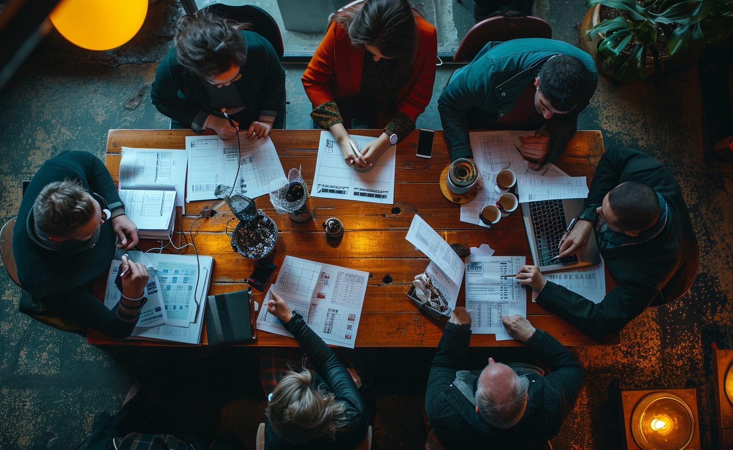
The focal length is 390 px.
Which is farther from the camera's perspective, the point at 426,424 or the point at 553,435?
the point at 426,424

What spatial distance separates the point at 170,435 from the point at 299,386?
0.80m

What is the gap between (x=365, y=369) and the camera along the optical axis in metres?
2.11

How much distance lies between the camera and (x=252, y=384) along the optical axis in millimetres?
2402

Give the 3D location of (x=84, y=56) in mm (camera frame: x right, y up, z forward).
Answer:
(-2090, 1247, 2914)

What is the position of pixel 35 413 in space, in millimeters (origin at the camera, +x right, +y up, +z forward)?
(-2013, -1145, 2391)

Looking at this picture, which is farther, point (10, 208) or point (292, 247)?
point (10, 208)

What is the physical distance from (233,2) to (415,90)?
2.07 metres

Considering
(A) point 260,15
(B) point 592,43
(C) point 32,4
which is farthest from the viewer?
(B) point 592,43

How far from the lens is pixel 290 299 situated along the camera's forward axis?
1738mm

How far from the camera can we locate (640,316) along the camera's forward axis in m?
2.55

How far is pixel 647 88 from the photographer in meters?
2.91

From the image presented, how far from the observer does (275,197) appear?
1746 millimetres

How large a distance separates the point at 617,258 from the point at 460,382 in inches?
35.3

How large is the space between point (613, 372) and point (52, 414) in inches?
137

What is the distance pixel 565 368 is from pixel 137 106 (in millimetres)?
3154

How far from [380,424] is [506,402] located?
1.12 metres

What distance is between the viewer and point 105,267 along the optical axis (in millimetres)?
1680

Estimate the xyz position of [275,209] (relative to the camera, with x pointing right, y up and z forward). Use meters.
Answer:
(-0.43, 0.07, 1.85)

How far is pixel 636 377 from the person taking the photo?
8.16 ft

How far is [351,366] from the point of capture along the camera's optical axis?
1.96 m

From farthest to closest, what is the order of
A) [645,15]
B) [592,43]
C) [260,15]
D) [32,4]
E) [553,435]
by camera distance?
[592,43] > [645,15] > [260,15] > [553,435] > [32,4]

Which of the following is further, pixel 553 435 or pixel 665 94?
pixel 665 94
